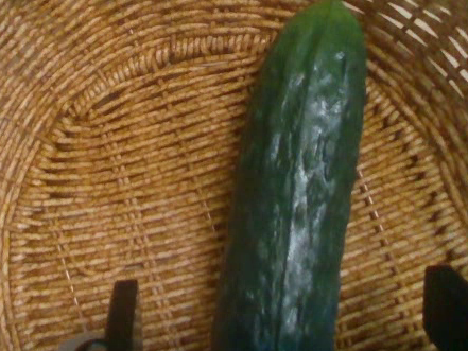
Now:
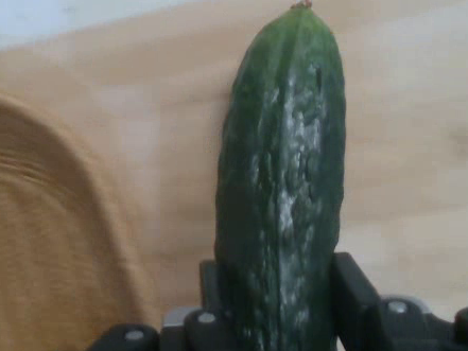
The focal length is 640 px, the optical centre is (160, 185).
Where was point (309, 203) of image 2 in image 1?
moved
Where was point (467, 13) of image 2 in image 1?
out of view
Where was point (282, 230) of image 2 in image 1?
moved
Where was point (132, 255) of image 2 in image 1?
out of view
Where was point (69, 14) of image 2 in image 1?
out of view
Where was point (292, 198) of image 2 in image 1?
moved
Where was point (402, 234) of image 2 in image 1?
out of view
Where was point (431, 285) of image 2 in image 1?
out of view
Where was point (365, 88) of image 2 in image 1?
out of view
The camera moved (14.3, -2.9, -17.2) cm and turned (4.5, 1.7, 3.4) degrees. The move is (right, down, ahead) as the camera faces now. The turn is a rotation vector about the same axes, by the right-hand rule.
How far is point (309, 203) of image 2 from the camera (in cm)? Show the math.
Match in image 1: it moved, so can't triangulate
Depth by eye ≈ 17.1 cm
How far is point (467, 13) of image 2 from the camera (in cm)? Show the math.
Match in image 1: out of view, so can't triangulate
Depth by eye ≈ 38.1 cm
